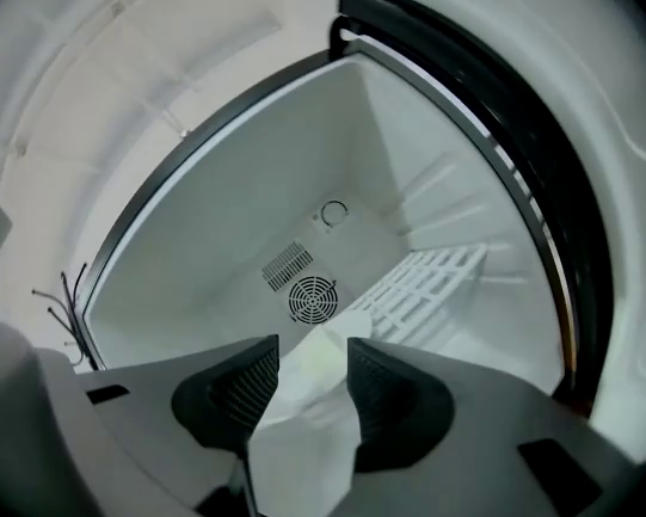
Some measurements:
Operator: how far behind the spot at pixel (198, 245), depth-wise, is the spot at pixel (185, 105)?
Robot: 1.492 metres
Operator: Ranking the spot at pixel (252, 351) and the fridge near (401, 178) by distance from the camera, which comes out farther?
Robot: the fridge near (401, 178)
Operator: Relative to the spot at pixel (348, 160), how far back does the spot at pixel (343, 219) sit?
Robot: 0.064 metres
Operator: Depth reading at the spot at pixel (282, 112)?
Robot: 0.124 metres
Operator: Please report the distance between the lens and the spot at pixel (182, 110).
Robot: 1.703 metres
